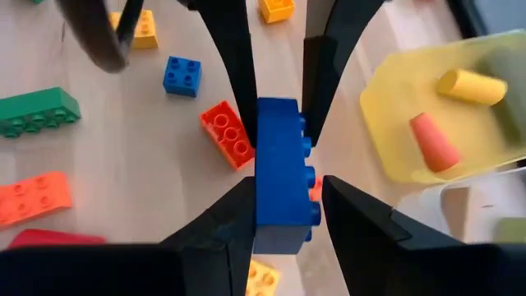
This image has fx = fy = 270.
- If the camera image were accidentally flipped horizontally twice, which side of the gripper would the yellow block at pixel (463, 85) be on, left or right?
A: right
B: left
- A
- If a robot asked for the rightmost of the yellow block at pixel (463, 85) and the blue block at pixel (288, 213) picked the yellow block at pixel (463, 85), did it make a mistake?
A: yes
B: no
- B
- If the camera fired its flash, would the blue block at pixel (288, 213) catch more of that light than the yellow block at pixel (463, 85)?
A: no
B: yes
- B
- With +z pointing forward from the camera, does the blue block at pixel (288, 213) have the lesser z coordinate compared with the yellow block at pixel (463, 85)?
A: no
B: yes
- B
